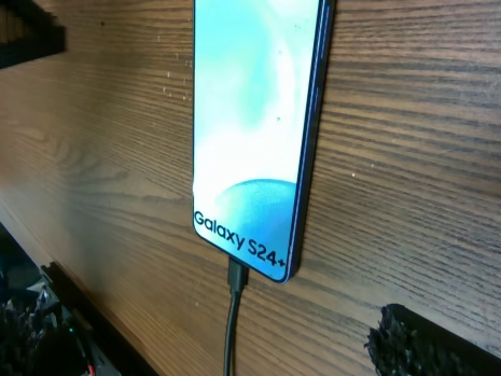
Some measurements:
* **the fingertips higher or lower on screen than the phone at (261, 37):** lower
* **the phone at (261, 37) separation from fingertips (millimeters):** 122
